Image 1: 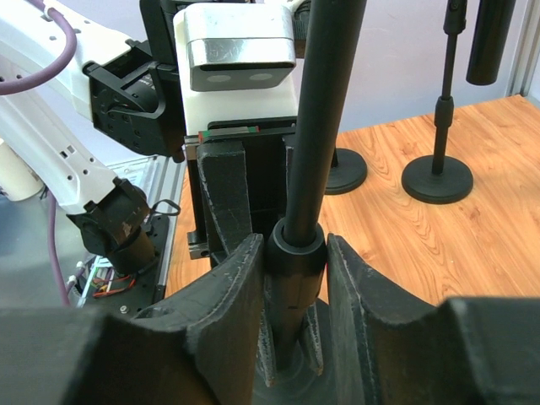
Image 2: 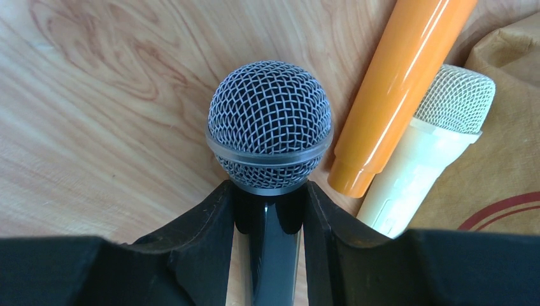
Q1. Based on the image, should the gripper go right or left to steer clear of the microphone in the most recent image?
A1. left

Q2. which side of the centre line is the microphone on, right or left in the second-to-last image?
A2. right

